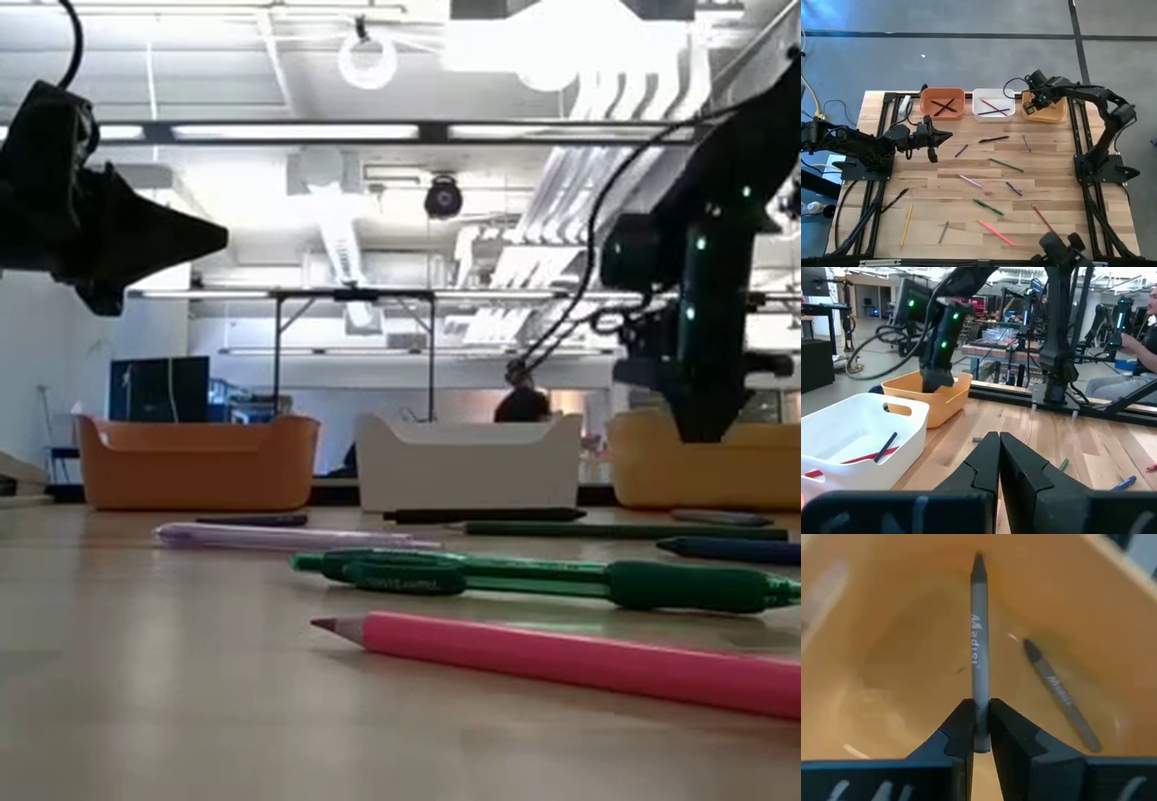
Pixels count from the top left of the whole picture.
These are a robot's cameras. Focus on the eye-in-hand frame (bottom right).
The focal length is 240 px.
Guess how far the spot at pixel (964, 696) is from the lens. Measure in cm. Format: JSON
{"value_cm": 15.7}
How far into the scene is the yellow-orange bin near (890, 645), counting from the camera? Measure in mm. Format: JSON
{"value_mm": 144}
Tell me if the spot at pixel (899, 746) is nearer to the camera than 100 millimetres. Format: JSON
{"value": false}
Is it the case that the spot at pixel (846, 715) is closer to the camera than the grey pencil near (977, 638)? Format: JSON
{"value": false}
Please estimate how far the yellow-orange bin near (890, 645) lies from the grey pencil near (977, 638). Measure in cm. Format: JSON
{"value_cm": 6.8}
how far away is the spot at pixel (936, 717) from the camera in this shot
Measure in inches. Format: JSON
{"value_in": 6.0}
